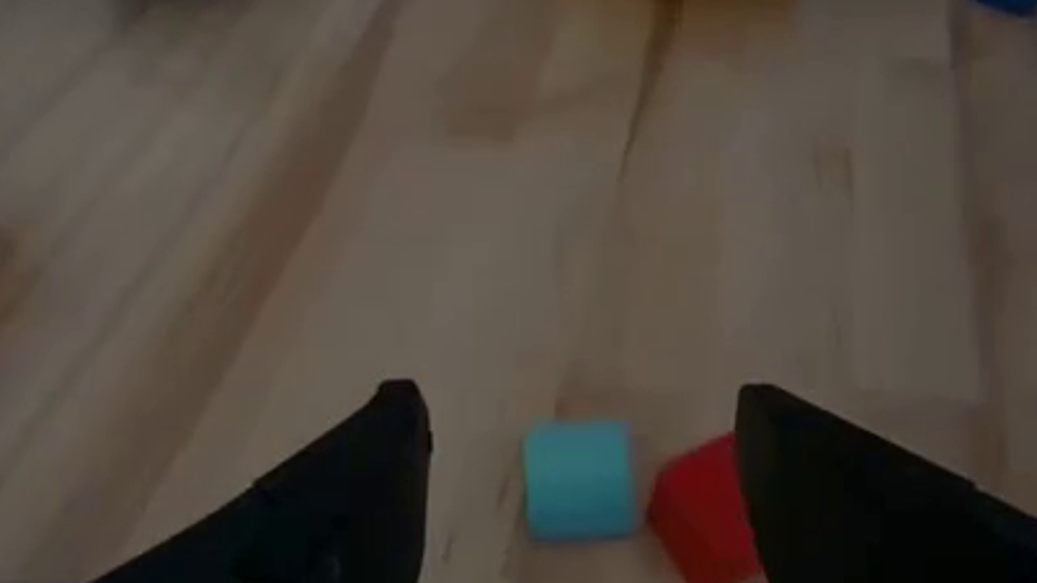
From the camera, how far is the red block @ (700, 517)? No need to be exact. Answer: 21 cm
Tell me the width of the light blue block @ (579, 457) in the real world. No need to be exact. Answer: 3 cm
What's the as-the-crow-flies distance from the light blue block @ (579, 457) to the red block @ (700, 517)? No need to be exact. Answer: 4 cm
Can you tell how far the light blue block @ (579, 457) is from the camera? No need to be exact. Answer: 23 cm
